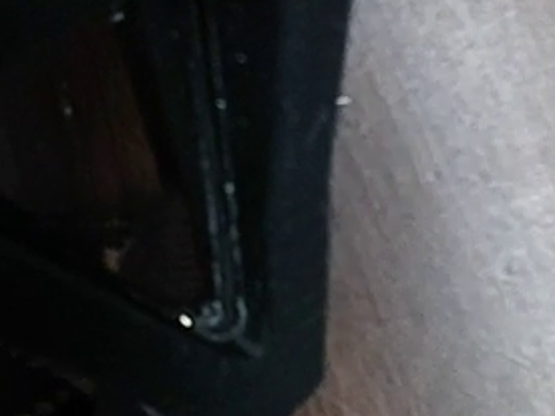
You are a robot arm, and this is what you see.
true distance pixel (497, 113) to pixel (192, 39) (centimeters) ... 5.3
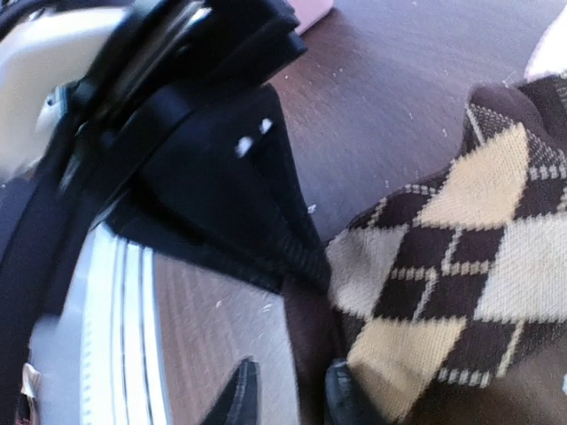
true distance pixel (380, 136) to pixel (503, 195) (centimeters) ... 7.0
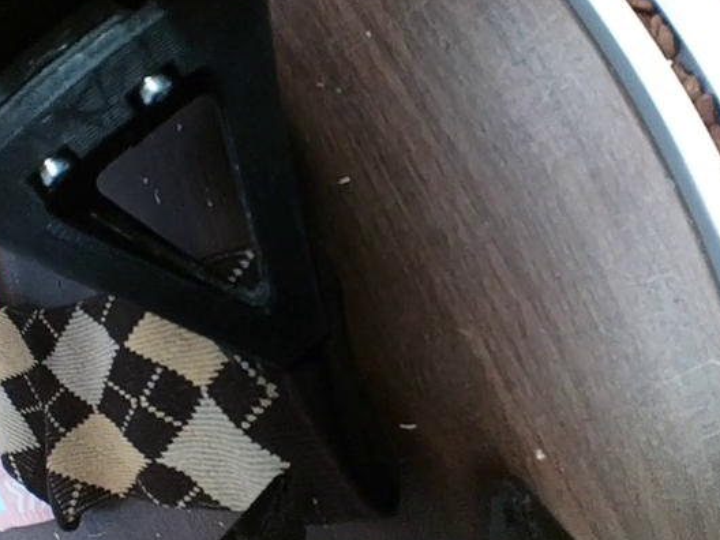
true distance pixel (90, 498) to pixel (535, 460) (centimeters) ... 15.1
